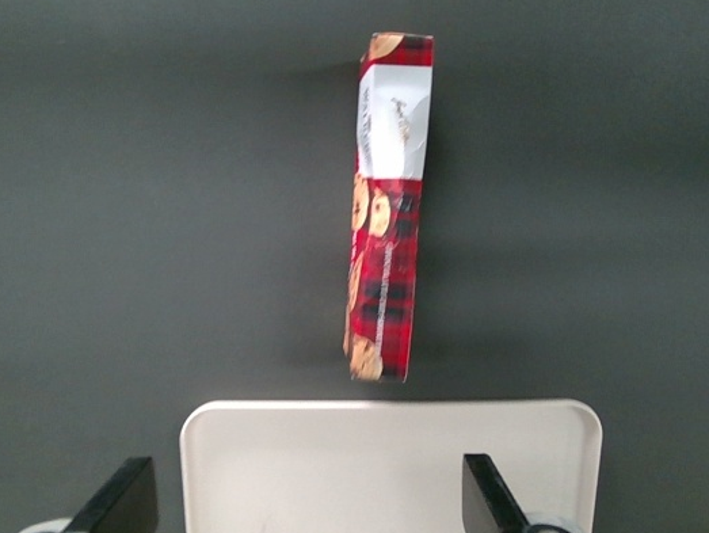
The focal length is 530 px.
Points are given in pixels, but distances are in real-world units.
A straight line from the point at (106,312) to the point at (172,460) would be 14 centimeters long.
Between the point at (370,129) and the point at (697,365), the one that lies farther from the camera is the point at (697,365).
The point at (172,460) appears at a camera distance of 46 centimeters.
Of the point at (372,124) and the point at (106,312), the shallower in depth is the point at (372,124).
The depth of the point at (621,403) is 48 centimeters.
The point at (621,403) and the point at (697,365) are 8 centimeters apart.
From the point at (370,129) to the point at (29,326) it is 33 centimeters.
